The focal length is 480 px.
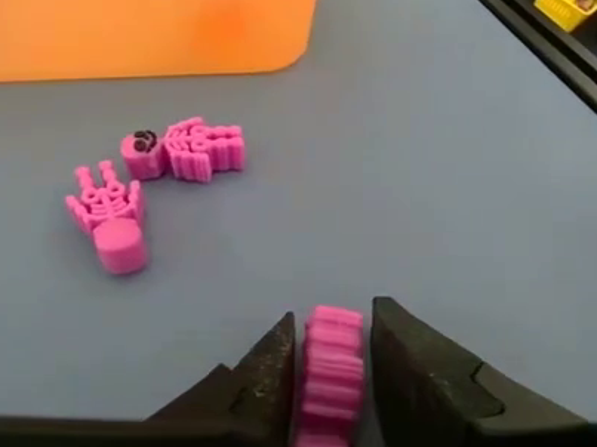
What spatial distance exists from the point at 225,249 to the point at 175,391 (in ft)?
0.126

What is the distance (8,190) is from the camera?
0.133 metres

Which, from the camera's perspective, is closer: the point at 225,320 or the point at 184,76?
the point at 225,320

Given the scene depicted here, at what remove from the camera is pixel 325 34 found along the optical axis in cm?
19.3

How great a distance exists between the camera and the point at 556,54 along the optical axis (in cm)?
19.0

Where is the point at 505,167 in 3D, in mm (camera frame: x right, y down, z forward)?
(62, -16, 147)

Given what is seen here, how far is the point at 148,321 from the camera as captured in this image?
4.28 inches

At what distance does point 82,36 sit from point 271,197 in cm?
8.8

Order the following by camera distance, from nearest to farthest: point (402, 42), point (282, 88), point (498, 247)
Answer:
point (498, 247)
point (282, 88)
point (402, 42)

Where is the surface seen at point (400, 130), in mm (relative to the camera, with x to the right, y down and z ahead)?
(32, -29, 156)

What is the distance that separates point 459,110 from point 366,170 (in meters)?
0.046

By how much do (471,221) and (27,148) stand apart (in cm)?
13.4

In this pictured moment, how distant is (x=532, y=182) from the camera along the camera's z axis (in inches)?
5.65

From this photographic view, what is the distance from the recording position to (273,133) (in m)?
0.153

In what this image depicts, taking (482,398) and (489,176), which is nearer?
(482,398)

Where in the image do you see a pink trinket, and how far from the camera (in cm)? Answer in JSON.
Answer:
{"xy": [323, 394], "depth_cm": 8.7}

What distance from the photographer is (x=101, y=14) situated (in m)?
0.152

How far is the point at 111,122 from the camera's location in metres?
0.154
